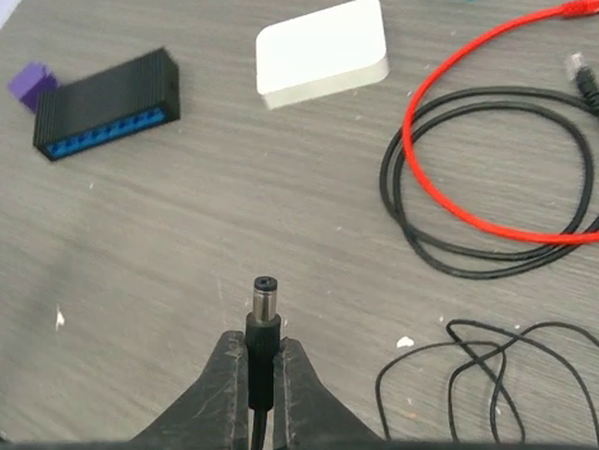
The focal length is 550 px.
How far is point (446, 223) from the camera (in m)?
0.37
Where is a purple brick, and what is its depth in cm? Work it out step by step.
Location: (34, 80)
Endpoints: (18, 100), (48, 70)
Span in the image = sqrt((48 - 18)^2 + (100 - 70)^2) = 42 px
True span: about 4.1 cm
Depth = focal length * true span / span in the image = 550 * 4.1 / 42 = 53.7 cm
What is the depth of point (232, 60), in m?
0.50
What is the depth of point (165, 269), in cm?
43.4
